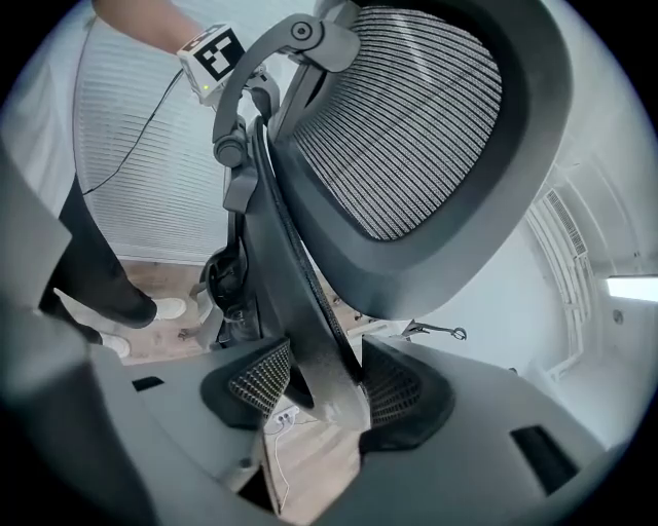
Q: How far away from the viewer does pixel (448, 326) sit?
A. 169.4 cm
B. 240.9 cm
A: A.
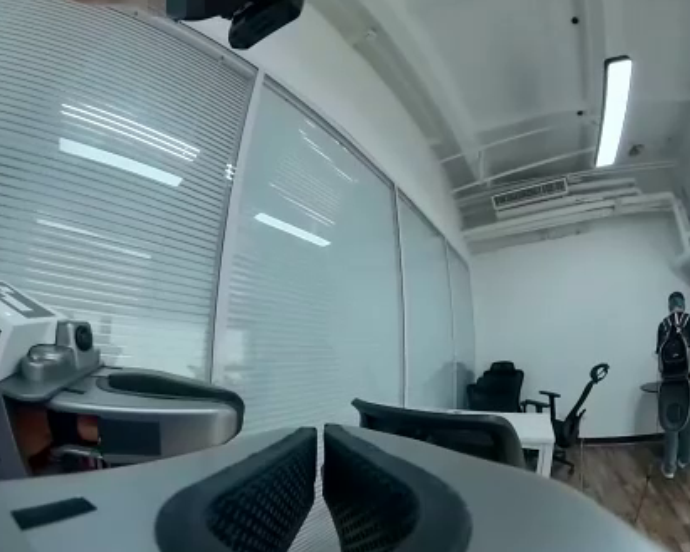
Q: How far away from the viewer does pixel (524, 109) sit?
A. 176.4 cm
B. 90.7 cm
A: A.
